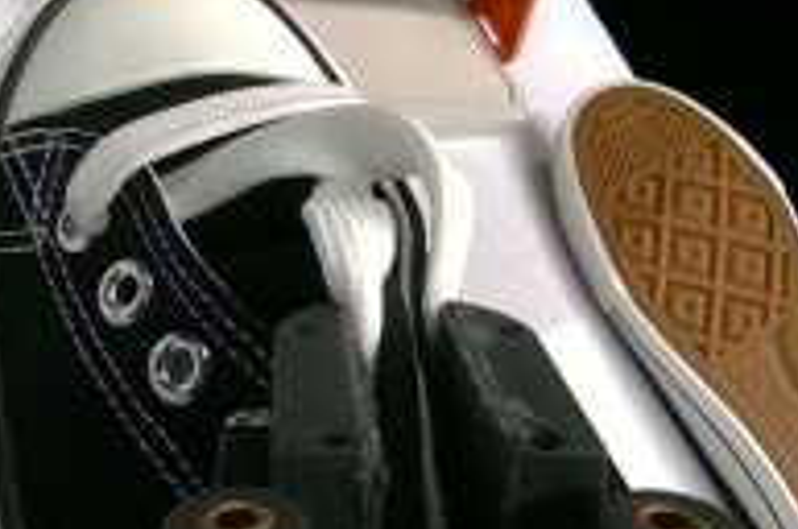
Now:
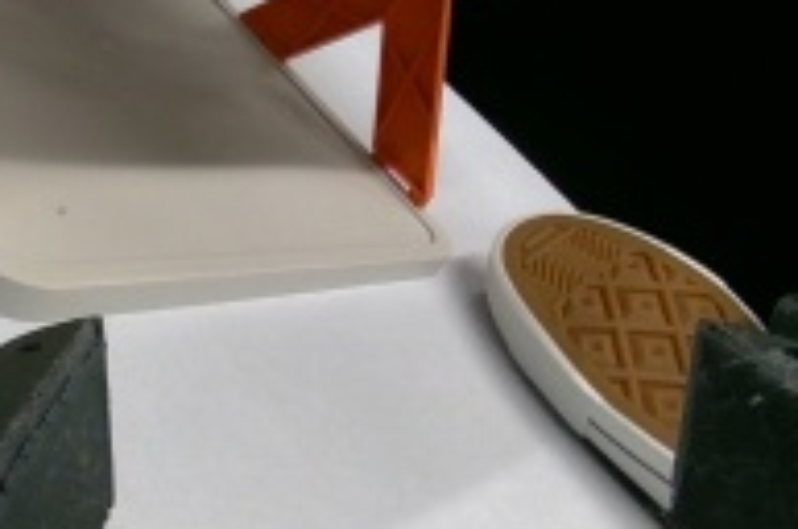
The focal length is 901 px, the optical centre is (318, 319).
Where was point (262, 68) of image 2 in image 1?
out of view
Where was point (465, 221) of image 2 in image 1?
[545, 83]
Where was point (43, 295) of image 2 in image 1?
hidden
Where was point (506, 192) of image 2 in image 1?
[572, 47]
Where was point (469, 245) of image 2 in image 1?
[544, 110]
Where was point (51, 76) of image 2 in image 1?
out of view
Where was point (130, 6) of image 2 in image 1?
out of view
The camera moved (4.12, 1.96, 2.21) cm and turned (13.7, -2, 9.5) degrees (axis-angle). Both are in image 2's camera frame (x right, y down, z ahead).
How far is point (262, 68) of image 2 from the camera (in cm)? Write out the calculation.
Same point in image 1: out of view, so can't triangulate
Estimated depth ≈ 42.8 cm
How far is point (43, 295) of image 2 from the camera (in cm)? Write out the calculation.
Same point in image 1: hidden, so can't triangulate
Estimated depth ≈ 22.7 cm
